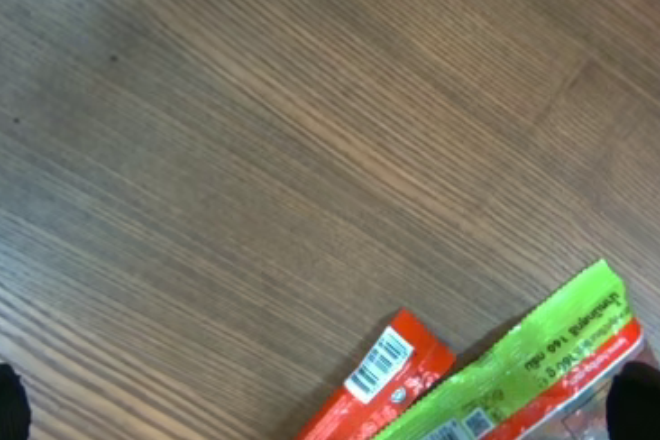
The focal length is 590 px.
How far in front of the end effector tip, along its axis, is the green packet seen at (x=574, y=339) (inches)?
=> 5.5
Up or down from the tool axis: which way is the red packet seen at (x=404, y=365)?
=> down
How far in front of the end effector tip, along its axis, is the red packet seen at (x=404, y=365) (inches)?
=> 5.1
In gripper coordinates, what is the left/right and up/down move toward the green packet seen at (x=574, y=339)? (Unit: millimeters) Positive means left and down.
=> -116, 107
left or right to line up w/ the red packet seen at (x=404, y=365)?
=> right
